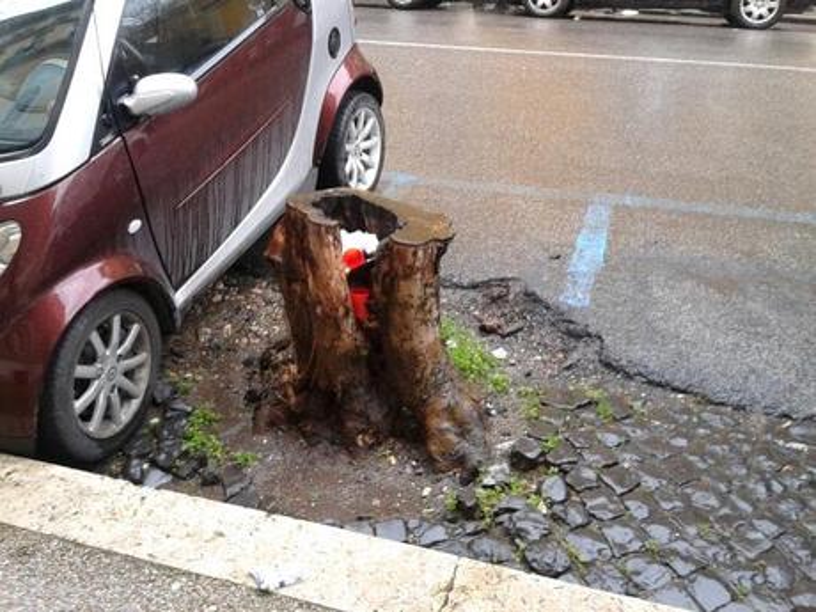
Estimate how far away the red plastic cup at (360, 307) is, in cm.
336.3
